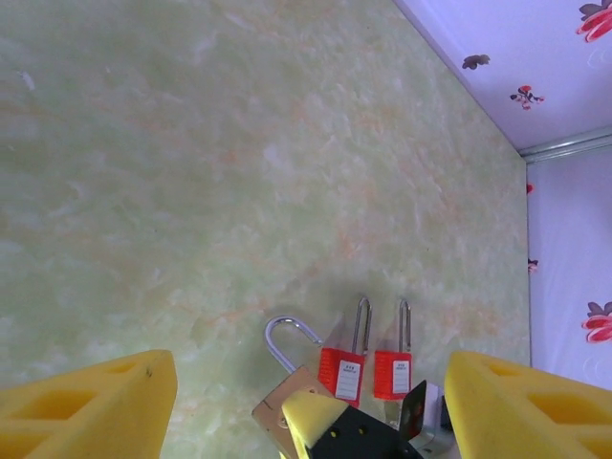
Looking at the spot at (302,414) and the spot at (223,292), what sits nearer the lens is the spot at (302,414).
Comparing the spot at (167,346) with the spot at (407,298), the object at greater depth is the spot at (407,298).
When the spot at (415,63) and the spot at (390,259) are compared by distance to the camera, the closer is the spot at (390,259).
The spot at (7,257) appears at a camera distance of 7.7 in.
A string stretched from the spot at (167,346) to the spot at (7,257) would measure 4.1 in.
